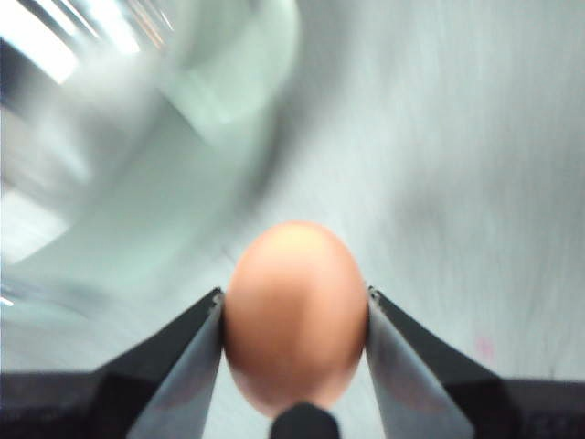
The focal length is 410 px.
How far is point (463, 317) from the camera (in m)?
0.24
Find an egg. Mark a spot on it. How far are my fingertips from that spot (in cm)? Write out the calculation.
Where the fingertips would meet: at (299, 297), depth ≈ 13.4 cm
Egg: at (295, 305), depth ≈ 10.6 cm
Ahead = object depth - fingertip depth = 10.6 - 13.4 = -2.8 cm
Right of the fingertips ≈ -0.1 cm
Down from the fingertips ≈ -0.3 cm
Distance = sqrt(ahead^2 + right^2 + down^2) = sqrt((-2.8)^2 + (-0.1)^2 + (-0.3)^2) = 2.8 cm
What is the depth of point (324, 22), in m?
0.28
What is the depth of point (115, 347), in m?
0.26
